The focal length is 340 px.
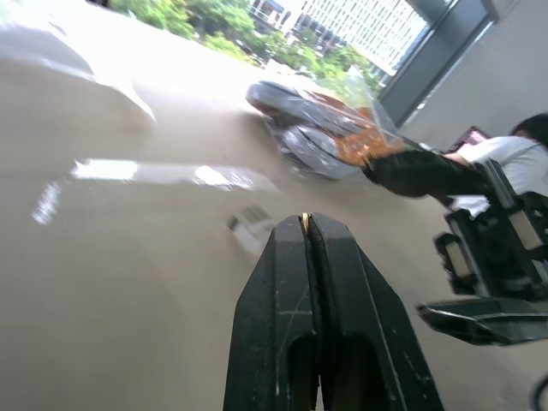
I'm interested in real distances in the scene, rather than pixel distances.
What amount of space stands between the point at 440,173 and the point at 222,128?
28.7 cm

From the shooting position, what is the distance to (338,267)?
2.68 inches

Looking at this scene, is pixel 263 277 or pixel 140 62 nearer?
pixel 263 277

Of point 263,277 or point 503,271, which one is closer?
point 263,277

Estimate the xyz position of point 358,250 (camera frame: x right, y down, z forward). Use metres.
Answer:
(0.018, 0.010, 0.073)

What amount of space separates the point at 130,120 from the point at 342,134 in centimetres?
27.4

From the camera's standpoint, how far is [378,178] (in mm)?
172

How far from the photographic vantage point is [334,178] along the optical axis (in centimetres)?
45.2

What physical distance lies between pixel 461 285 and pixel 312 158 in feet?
0.95

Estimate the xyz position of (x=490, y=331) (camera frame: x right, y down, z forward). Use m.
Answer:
(0.086, 0.051, 0.131)

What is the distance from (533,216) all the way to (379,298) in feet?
0.53

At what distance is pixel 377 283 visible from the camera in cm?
6.7

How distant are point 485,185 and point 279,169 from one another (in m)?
0.24

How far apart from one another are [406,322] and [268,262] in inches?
1.15

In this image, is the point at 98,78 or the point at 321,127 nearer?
the point at 98,78

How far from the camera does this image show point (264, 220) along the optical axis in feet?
0.94

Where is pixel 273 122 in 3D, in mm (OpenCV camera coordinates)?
(-1, -117, 471)

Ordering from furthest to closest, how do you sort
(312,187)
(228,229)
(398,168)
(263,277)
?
(312,187) > (228,229) > (398,168) > (263,277)

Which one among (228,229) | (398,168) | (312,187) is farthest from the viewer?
(312,187)

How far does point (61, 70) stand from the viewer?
297 mm

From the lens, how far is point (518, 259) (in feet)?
0.56

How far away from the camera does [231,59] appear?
0.66 metres

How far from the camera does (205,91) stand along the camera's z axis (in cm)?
47.1
